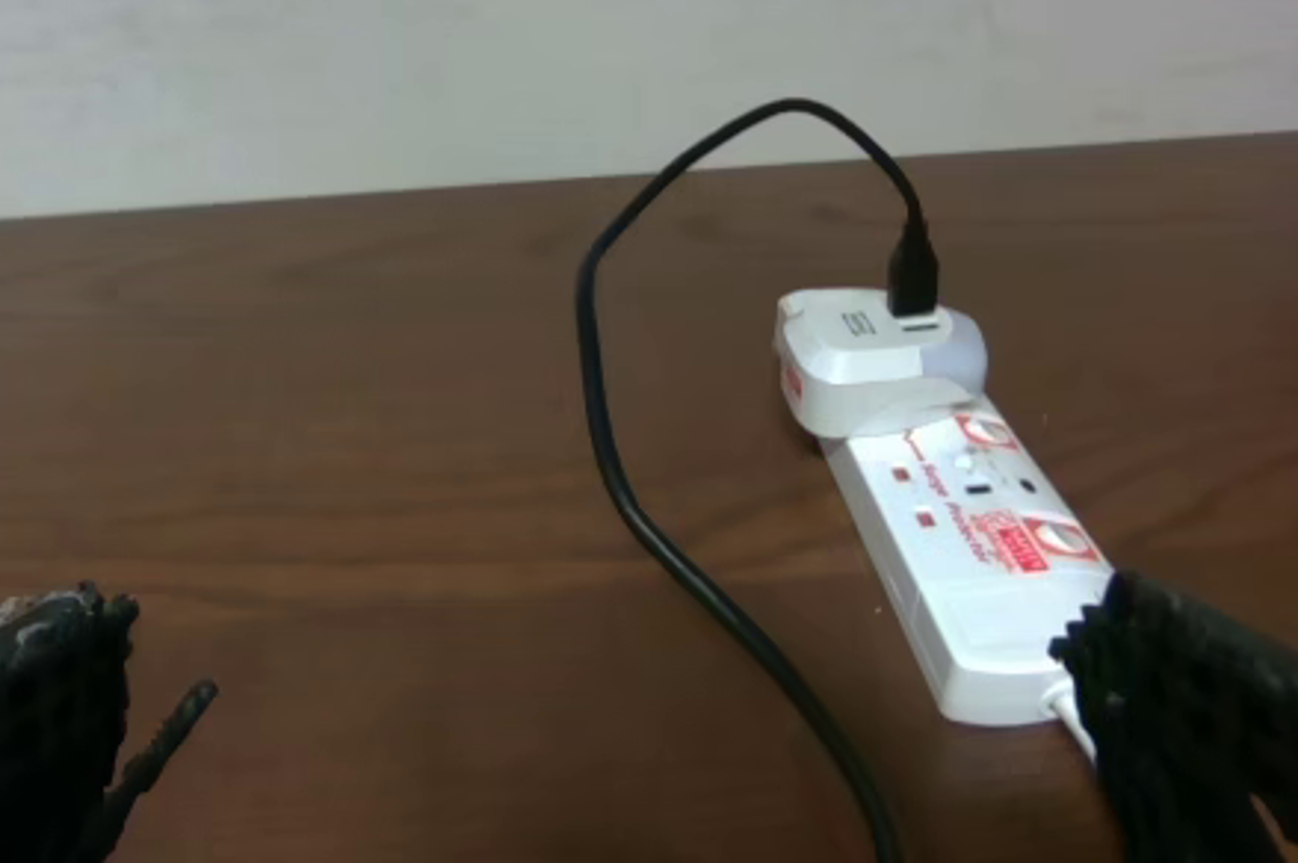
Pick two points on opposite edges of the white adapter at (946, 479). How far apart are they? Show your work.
True size ~ 15.4 cm
Edges: (853, 290), (1061, 709)
Size in pixels = sqrt((1061 - 853)**2 + (709 - 290)**2) = 468 px
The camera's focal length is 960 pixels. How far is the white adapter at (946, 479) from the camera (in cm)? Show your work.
Depth = focal length * true size / size in pixels = 960 * 15.4 / 468 = 31.6 cm
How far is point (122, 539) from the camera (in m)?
0.356
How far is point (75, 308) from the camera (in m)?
0.515
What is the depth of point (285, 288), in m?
0.522
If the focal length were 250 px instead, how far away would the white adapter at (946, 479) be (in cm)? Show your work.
Depth = focal length * true size / size in pixels = 250 * 15.4 / 468 = 8.2 cm
